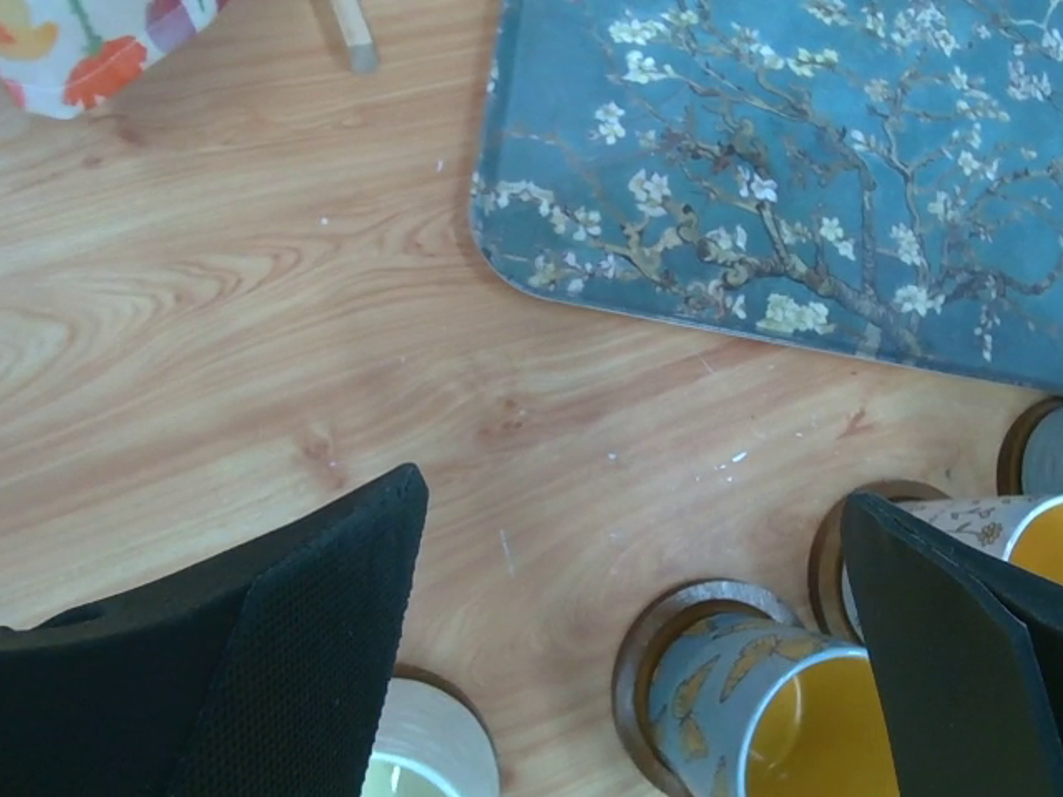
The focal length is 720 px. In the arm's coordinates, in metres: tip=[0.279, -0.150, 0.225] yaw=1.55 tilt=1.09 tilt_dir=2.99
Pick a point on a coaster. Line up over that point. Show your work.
Coaster: pixel (703, 598)
Spot straight below the gripper: (527, 526)
Gap right in the image ≈ 0.090 m
Gap up in the image ≈ -0.034 m
Image right, in the arm's axes = (cos(yaw), sin(yaw)) = (cos(1.55), sin(1.55)) = (0.021, 1.000)
Image up, in the arm's axes = (-sin(yaw), cos(yaw)) = (-1.000, 0.021)
Move = gap right × image right + gap up × image up = 0.090 × (0.021, 1.000) + (-0.034) × (-1.000, 0.021) = (0.036, 0.089) m
Goal = tip + move = (0.279, -0.150) + (0.036, 0.089) = (0.315, -0.061) m
Distance to move = √(0.036² + 0.089²) = 0.096 m
Lined up before moving (within 0.02 m)? 0.096 ≥ 0.02, so no
